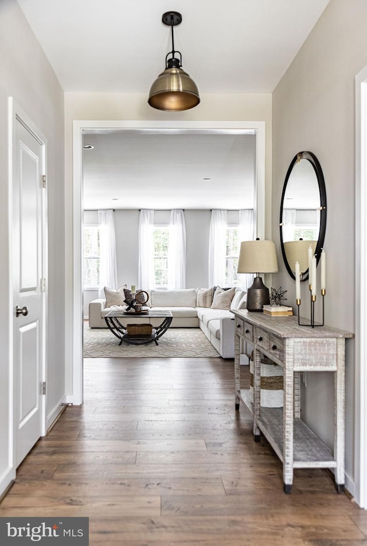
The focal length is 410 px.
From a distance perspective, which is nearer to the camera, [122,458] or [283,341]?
[283,341]

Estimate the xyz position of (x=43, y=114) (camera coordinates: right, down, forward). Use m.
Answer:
(-1.01, -1.15, 2.99)

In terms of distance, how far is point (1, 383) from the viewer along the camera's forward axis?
2.12 metres

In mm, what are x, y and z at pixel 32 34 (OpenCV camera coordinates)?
(-997, -1573, 2715)

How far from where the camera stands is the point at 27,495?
6.88 feet

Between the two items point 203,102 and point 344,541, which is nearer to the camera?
point 344,541

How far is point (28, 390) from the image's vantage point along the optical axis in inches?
104

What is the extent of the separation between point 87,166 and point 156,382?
3.33 m

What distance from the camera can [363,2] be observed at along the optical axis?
201cm

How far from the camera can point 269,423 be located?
8.70ft

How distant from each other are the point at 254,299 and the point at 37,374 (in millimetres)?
1686

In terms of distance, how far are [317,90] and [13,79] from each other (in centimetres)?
184

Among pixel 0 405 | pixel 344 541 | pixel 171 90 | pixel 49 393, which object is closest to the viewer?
pixel 344 541

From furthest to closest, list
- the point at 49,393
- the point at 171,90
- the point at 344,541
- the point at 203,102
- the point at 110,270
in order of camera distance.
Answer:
the point at 110,270 > the point at 203,102 > the point at 49,393 > the point at 171,90 > the point at 344,541

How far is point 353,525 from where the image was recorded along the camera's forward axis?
187cm

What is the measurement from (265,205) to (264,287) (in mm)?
861

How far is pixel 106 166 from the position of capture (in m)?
5.98

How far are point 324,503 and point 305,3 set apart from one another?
9.09 feet

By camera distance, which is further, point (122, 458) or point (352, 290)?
point (122, 458)

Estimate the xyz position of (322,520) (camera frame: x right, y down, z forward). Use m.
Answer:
(0.64, 1.14, 1.90)

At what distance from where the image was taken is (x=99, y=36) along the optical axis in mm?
2799

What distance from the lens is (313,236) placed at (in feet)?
8.71

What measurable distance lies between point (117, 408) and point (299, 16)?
320 centimetres
